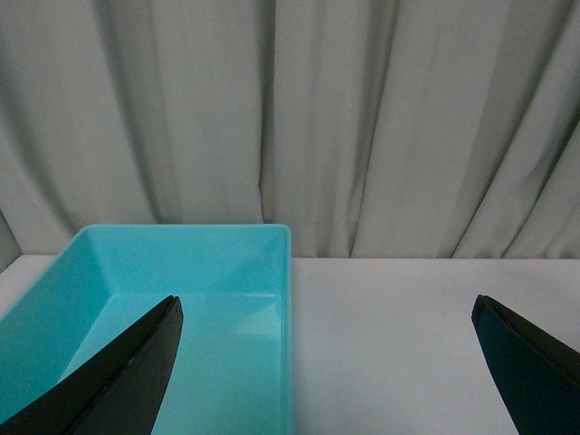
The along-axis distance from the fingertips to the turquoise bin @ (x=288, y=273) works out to 20.5 cm.
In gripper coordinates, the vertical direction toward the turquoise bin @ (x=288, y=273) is down.
